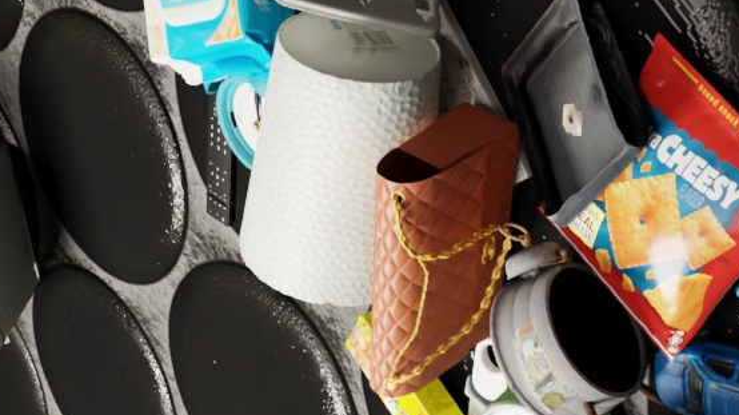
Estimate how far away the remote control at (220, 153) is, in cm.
102.4
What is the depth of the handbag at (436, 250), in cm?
79.6
